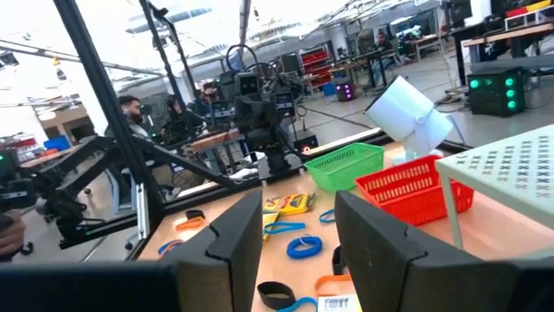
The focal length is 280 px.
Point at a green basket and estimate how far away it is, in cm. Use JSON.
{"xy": [341, 174], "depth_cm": 57.1}
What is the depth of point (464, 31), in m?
3.368
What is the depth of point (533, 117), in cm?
261.3
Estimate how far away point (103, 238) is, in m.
0.780
